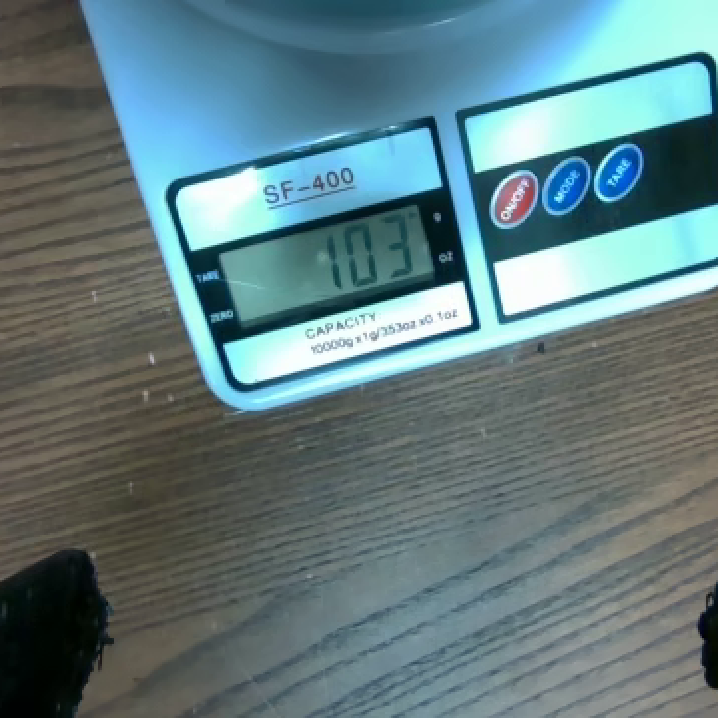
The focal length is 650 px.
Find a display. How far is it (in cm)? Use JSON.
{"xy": [361, 258], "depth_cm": 16.6}
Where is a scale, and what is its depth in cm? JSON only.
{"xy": [437, 170], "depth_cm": 16.2}
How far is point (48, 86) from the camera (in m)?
0.168
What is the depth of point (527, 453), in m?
0.199
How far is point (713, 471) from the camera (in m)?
0.206
